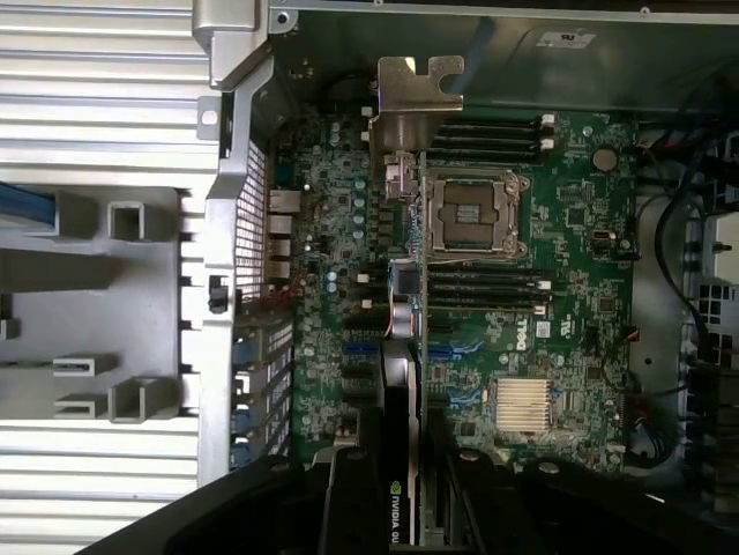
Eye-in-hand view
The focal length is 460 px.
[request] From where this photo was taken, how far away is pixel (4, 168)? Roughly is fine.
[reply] 0.41m
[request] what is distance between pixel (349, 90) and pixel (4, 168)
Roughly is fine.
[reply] 0.32m
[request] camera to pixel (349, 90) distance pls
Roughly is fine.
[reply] 0.36m
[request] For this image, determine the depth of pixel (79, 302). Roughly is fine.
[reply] 0.40m
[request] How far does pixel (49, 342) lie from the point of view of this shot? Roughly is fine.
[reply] 0.40m
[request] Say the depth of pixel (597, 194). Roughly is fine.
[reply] 0.38m
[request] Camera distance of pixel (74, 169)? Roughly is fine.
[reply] 0.41m
